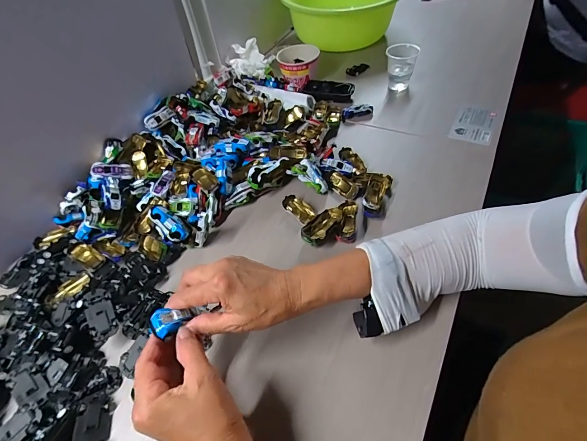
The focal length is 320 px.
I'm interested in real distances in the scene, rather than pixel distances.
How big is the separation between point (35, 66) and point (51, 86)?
4.3cm

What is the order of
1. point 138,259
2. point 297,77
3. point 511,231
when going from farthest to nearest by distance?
point 297,77
point 138,259
point 511,231

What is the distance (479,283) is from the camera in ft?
1.195

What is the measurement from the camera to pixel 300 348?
0.366 m

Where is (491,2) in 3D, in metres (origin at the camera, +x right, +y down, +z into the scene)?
(0.473, -0.518, 0.759)

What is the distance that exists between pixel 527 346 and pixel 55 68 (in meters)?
0.898

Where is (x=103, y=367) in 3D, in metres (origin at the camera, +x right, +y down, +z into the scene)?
(-0.227, 0.176, 0.381)

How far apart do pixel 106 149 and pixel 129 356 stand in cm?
36.0

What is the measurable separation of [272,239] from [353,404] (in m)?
0.239

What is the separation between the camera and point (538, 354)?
239 millimetres

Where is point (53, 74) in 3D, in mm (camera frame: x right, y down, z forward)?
(-504, -305, 668)

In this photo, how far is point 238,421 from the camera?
0.272m

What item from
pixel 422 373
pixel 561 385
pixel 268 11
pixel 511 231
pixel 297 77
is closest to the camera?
pixel 561 385

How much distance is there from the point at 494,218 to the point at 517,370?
0.494 feet

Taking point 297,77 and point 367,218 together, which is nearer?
point 367,218

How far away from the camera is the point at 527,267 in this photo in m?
0.294

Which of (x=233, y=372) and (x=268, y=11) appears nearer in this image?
(x=233, y=372)

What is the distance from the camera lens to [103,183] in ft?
1.710

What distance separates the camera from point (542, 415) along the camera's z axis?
8.20 inches

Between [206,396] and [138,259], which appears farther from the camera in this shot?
[138,259]

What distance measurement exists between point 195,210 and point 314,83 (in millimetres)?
393

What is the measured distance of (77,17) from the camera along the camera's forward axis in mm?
609

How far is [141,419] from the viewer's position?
256 millimetres
